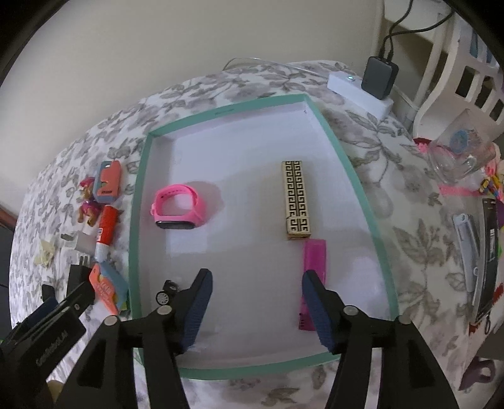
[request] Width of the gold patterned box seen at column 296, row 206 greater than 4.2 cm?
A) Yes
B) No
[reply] B) No
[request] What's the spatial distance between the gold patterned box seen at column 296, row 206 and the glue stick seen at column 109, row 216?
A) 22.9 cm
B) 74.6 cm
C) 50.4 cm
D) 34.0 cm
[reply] A) 22.9 cm
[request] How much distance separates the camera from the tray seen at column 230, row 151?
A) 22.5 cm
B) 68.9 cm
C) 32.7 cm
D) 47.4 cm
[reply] A) 22.5 cm
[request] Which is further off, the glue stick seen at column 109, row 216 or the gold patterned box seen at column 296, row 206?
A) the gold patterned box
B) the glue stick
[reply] B) the glue stick
